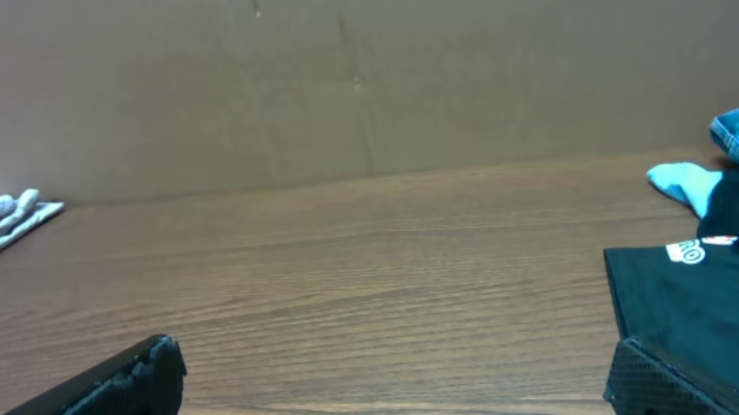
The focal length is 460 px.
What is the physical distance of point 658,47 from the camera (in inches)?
20.13

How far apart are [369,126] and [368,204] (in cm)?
11.2

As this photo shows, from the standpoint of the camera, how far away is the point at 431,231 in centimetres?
48.9

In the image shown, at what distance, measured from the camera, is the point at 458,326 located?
14.07 inches

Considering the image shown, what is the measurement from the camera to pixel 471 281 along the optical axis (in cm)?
40.4

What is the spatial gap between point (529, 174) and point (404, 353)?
317 mm

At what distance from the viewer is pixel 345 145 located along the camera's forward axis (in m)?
0.631

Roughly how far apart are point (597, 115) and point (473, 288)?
1.048 ft

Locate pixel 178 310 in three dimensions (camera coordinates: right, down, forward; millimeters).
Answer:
(-180, 97, 448)

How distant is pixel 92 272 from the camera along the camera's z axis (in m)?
0.545

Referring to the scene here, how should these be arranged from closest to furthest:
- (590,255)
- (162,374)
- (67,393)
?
(67,393) → (162,374) → (590,255)

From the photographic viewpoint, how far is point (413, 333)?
1.185ft

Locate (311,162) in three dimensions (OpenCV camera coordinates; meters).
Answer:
(-0.080, -0.064, 0.651)

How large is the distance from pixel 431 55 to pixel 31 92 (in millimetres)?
561

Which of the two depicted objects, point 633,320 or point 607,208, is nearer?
point 633,320

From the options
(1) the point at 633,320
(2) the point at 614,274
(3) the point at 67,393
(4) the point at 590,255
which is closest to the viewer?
(3) the point at 67,393

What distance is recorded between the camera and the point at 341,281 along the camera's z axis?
1.448 feet

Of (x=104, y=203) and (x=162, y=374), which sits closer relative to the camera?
(x=162, y=374)

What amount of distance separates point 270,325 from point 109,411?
33.8cm

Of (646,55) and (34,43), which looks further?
(34,43)

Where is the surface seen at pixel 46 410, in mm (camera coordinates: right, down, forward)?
(-44, 28, 66)

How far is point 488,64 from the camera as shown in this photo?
0.550 meters

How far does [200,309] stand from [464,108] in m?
0.383
